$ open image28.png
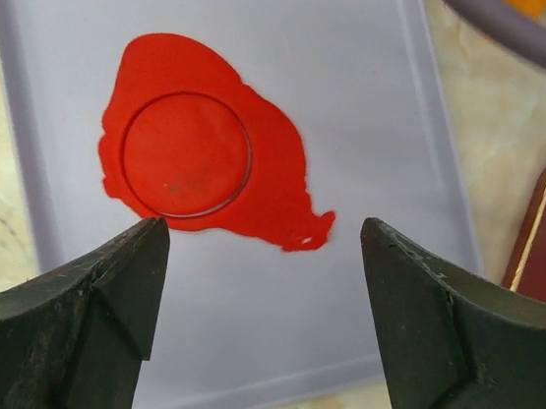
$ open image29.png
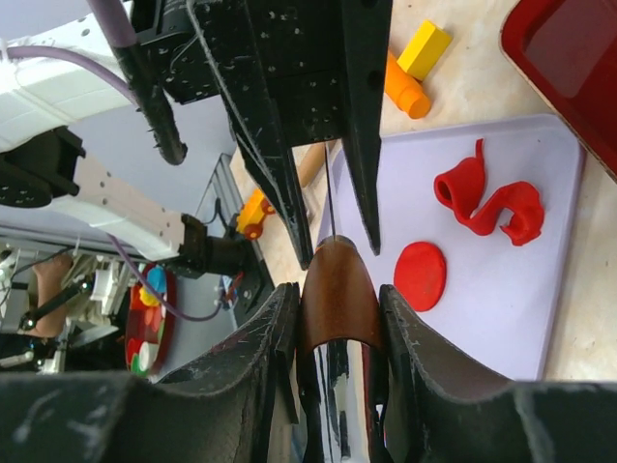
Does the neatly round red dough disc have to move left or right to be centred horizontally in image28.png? right
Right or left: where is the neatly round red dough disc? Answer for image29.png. right
